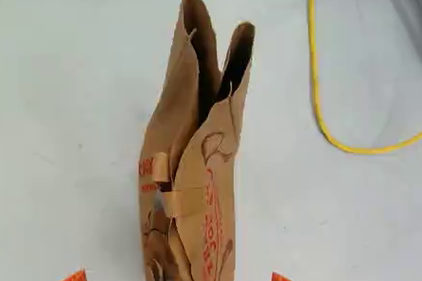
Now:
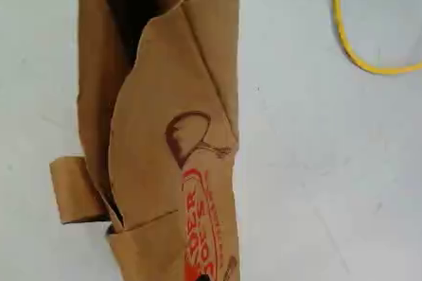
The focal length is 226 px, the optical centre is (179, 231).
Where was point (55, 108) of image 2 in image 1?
[51, 148]
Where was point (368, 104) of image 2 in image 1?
[341, 177]
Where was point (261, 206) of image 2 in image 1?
[242, 260]
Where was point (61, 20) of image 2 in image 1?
[70, 73]
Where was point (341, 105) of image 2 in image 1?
[317, 176]
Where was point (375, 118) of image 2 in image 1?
[347, 190]
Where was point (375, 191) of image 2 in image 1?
[348, 255]
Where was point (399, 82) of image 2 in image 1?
[369, 161]
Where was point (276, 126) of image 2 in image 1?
[259, 188]
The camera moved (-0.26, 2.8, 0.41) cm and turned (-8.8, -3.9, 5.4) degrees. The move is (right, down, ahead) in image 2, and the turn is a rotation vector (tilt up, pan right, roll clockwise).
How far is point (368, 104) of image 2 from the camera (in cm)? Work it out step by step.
In image 1: (341, 177)
Lens distortion: too large to triangulate
Estimated depth ~ 43.6 cm
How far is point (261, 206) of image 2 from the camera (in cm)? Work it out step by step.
In image 1: (242, 260)
Lens distortion: small
With the camera's turn undone = (242, 260) rotated by (8.8, 3.9, -5.4) degrees = (259, 219)
Shift in y = 219 - 206 = 13 px
Pixels from centre = 219 - 231 = -12 px
Depth = (focal length * move down - pixels from centre * move ahead) / shift = (226 * 2.8 - (-12) * 0.41) / 13 = (632.8 - (-4.92)) / 13 = 637.72 / 13 = 49.1 cm
